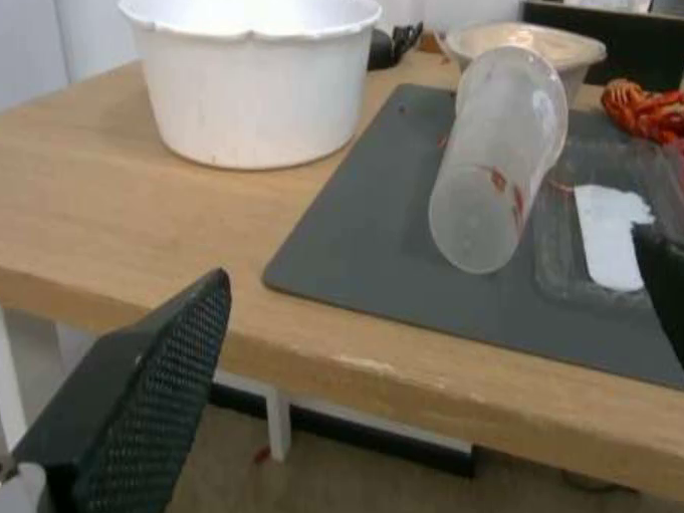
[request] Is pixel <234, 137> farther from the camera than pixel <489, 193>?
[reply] Yes.
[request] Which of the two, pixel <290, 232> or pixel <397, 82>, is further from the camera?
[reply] Pixel <397, 82>.
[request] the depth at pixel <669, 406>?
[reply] 0.226 m.
